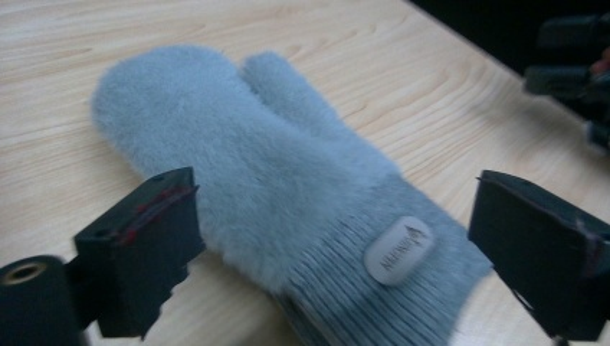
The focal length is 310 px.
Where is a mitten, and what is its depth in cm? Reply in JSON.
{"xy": [274, 166], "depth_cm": 13.8}
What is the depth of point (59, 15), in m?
0.258
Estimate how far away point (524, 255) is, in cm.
7.3
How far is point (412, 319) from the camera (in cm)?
10.5
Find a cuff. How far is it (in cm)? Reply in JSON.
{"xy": [348, 255], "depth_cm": 11.5}
